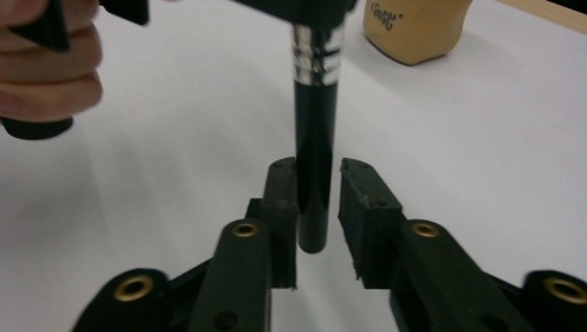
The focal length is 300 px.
What's the depth of pixel (371, 277) in this frame? Measure in cm. -> about 7.4 cm
Can you tell me whether pixel (432, 237) or pixel (194, 141) is closer to the camera? -> pixel (432, 237)
Please identify which of pixel (39, 141) and pixel (245, 201) is nearest the camera. -> pixel (245, 201)
Find the depth of pixel (172, 104). Measure in cm. -> about 22.7 cm
How far does the camera sit from pixel (507, 151)? Measure in cm. -> about 19.0 cm
how far is it pixel (39, 141) to pixel (245, 201)
Measure in cm. -> about 15.5 cm
